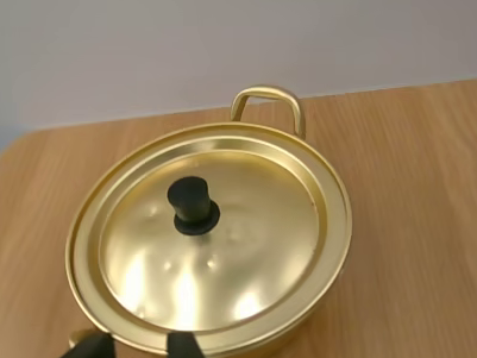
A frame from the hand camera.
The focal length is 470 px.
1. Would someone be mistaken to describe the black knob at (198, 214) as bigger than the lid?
yes
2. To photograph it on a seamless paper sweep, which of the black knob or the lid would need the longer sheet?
the lid
